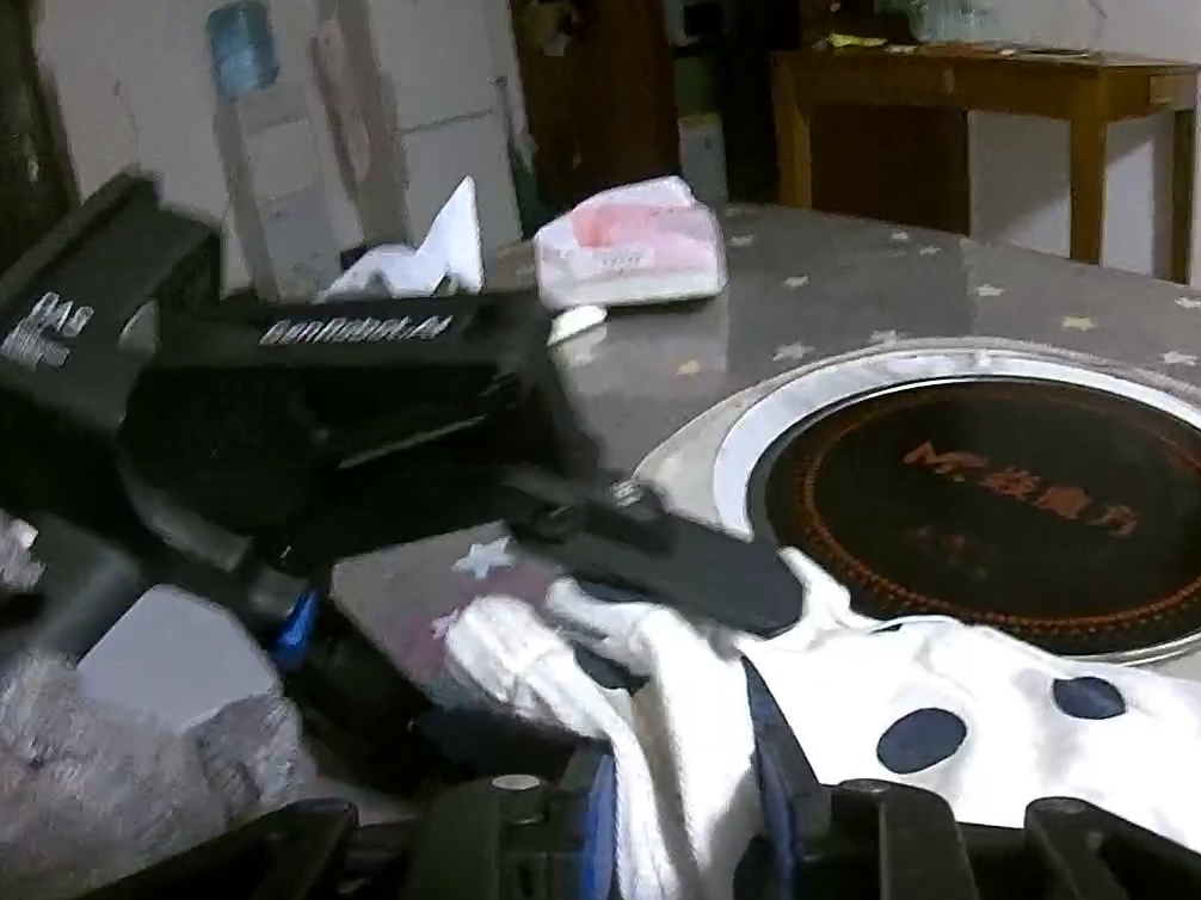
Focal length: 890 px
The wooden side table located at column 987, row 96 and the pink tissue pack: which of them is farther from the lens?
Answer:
wooden side table
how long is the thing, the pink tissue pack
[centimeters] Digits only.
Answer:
12.0
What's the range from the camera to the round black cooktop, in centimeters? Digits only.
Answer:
33.6
